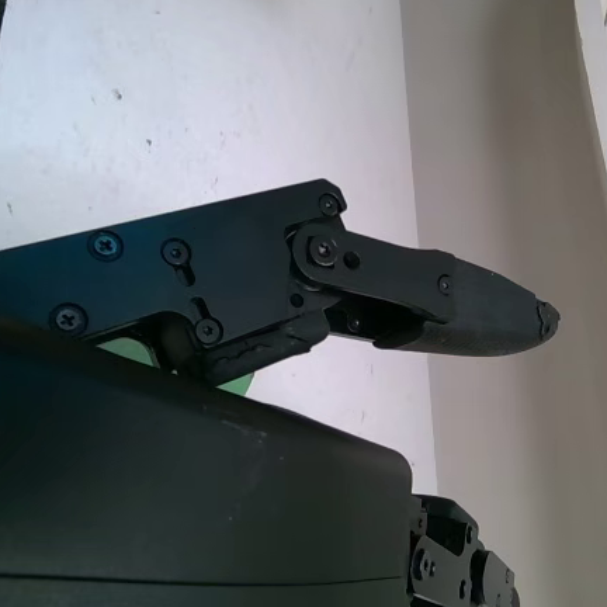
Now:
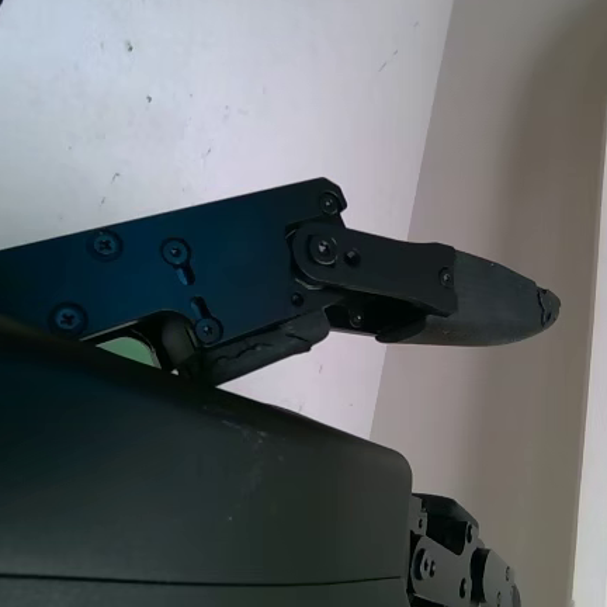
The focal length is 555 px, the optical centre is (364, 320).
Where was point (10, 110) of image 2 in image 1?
[26, 184]
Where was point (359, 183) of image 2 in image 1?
[351, 180]
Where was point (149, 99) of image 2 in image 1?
[149, 141]
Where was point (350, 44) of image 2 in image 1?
[316, 44]
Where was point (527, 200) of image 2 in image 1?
[524, 154]
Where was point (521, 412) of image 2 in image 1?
[576, 363]
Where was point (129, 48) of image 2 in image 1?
[119, 96]
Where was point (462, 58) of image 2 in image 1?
[422, 33]
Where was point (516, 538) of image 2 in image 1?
[605, 490]
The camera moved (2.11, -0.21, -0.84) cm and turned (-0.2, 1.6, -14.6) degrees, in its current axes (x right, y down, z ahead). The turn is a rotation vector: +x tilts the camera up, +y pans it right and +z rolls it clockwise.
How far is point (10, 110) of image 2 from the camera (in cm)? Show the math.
Same point in image 1: (26, 184)
Lens distortion: small
With the camera's turn undone = (26, 184) rotated by (0.2, -1.6, 14.6) degrees = (51, 95)
Disparity in x = 51 - 10 = 41 px
Pixels from centre = 51 - 364 = -313 px
Depth = (focal length * move right - pixels from centre * move ahead) / disparity = (555 * 2.11 - (-313) * (-0.84)) / 41 = (1171.05 - 262.92) / 41 = 908.13 / 41 = 22.1 cm
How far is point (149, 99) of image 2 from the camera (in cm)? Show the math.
Same point in image 1: (149, 141)
Lens distortion: small
With the camera's turn undone = (149, 141) rotated by (0.2, -1.6, 14.6) degrees = (184, 86)
Disparity in x = 184 - 149 = 35 px
Pixels from centre = 184 - 364 = -180 px
Depth = (focal length * move right - pixels from centre * move ahead) / disparity = (555 * 2.11 - (-180) * (-0.84)) / 35 = (1171.05 - 151.2) / 35 = 1019.85 / 35 = 29.1 cm
